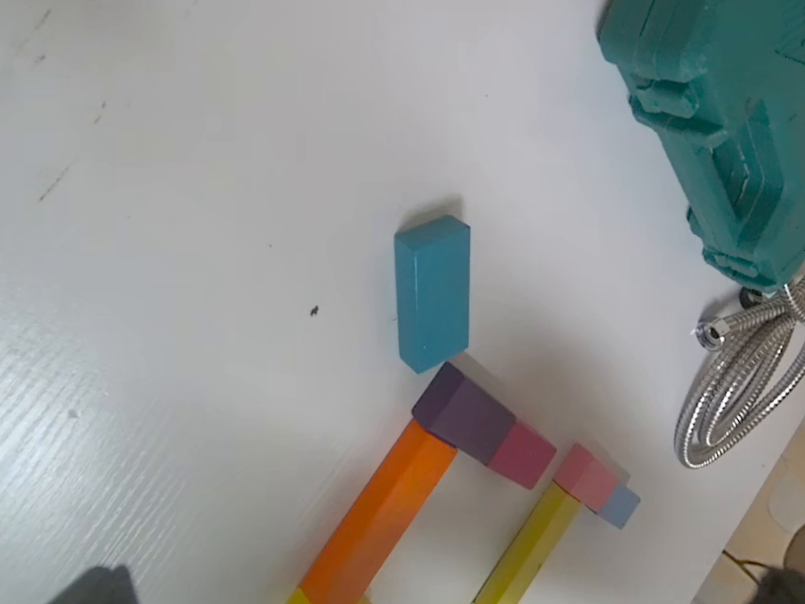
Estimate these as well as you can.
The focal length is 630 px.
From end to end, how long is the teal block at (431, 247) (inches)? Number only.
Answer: 2.4
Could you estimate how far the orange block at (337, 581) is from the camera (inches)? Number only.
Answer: 11.4
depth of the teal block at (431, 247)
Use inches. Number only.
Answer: 9.9
